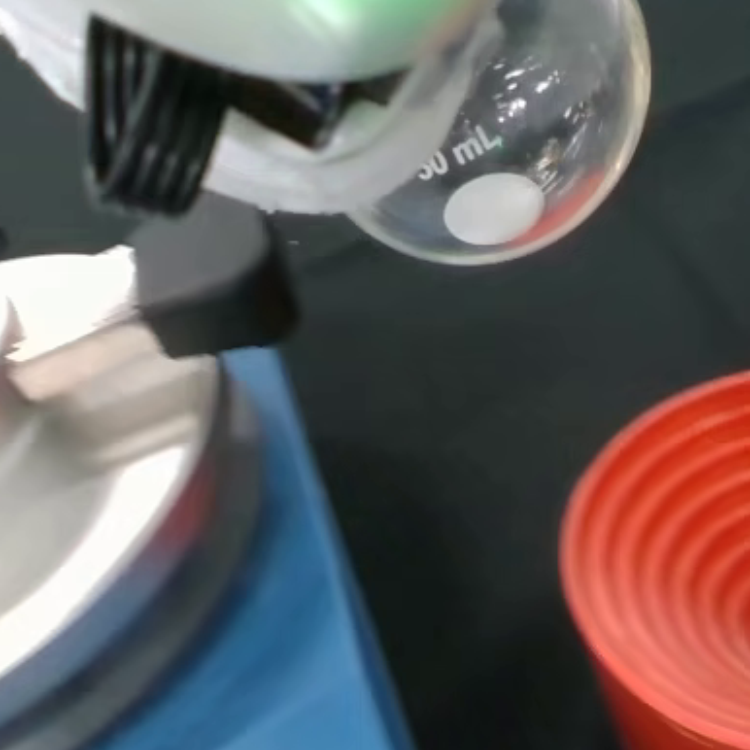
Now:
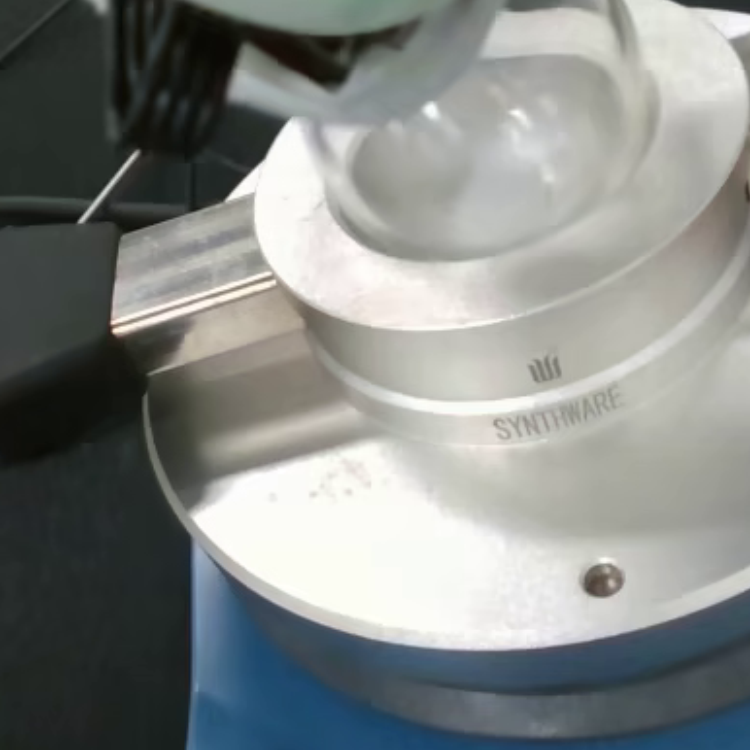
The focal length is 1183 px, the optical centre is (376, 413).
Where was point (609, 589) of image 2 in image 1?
out of view
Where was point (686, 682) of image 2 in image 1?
out of view
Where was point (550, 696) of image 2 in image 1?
out of view
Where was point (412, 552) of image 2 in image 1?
out of view
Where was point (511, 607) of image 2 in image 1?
out of view
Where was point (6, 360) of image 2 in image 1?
out of view
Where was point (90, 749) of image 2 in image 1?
out of view
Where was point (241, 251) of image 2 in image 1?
out of view
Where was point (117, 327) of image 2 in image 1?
out of view
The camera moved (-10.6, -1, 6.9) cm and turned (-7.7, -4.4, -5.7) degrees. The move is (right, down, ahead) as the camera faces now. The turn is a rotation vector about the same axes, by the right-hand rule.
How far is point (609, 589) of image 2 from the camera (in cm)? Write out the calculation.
In image 1: out of view, so can't triangulate
Estimated depth ≈ 16.3 cm
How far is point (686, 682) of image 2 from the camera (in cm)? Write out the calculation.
In image 1: out of view, so can't triangulate
Estimated depth ≈ 17.2 cm
